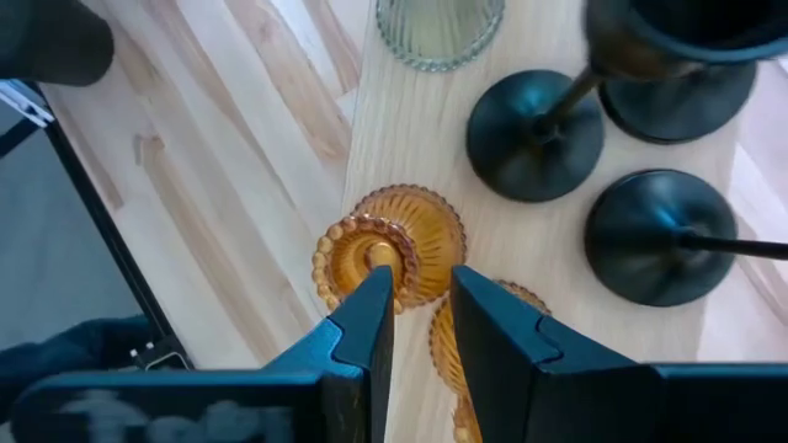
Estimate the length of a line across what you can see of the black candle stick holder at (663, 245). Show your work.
True size ≈ 6.5 cm
Edges: (651, 170), (705, 293)
Apparent size = √((705 - 651)² + (293 - 170)²) = 134 px
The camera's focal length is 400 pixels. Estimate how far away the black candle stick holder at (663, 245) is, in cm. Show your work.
Distance from the camera = focal length · true size / apparent size = 400 · 6.5 / 134 = 19.4 cm
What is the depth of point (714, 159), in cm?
19.5
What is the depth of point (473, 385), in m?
0.088
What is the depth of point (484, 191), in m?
0.216
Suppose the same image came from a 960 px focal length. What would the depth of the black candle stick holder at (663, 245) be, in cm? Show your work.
Distance from the camera = focal length · true size / apparent size = 960 · 6.5 / 134 = 46.6 cm
